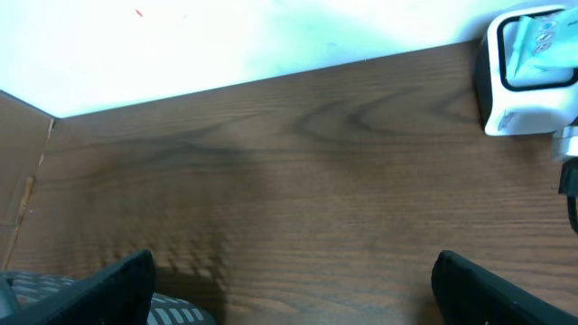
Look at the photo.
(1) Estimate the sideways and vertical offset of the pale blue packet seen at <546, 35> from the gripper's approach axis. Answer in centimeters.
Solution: Move 27.0 cm to the right and 5.8 cm up.
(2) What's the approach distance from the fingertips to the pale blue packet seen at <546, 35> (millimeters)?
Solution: 265 mm in the pointing direction.
